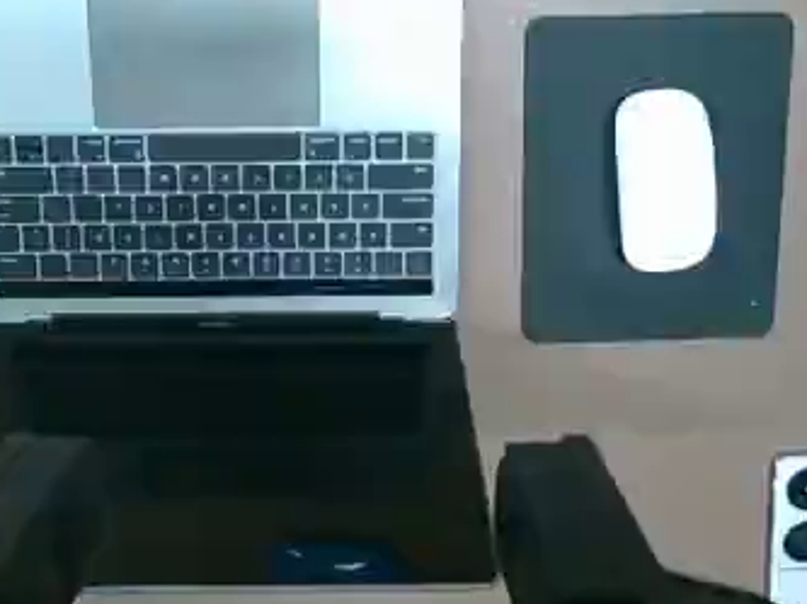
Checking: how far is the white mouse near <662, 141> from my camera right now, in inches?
21.9 in
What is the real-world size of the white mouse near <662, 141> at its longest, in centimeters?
11.2 cm
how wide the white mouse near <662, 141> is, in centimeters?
5.9 cm
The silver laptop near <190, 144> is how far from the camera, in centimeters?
57.0 cm
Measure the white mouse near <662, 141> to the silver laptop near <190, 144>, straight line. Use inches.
11.1 in
